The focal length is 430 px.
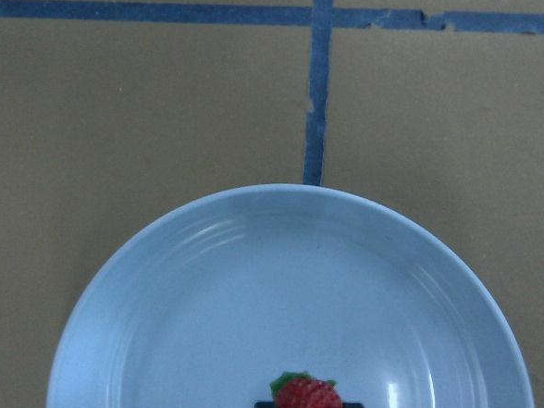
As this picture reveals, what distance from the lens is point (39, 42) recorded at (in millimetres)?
216

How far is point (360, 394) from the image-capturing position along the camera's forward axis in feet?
0.647

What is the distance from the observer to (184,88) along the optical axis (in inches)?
8.27

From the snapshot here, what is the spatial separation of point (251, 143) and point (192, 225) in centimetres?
4.9

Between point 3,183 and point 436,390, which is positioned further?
point 3,183

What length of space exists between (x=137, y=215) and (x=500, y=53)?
0.190 meters

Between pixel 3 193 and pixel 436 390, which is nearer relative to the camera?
pixel 436 390

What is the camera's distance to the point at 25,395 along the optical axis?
0.211 m

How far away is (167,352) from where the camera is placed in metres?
0.202

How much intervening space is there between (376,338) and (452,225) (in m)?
0.063

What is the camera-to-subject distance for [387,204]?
202mm

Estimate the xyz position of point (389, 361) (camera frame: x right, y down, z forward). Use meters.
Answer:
(0.054, 0.072, 0.197)

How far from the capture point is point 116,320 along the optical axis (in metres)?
0.193

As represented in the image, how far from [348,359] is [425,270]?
0.054 meters

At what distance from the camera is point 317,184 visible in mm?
205

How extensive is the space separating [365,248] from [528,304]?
0.079 metres

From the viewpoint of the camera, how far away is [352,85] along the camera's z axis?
20.4 centimetres

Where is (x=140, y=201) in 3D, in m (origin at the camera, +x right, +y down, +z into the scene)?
(-0.065, -0.001, 0.210)

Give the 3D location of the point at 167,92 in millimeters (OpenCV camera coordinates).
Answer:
(-51, -55, 210)

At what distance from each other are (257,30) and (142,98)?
0.066 metres
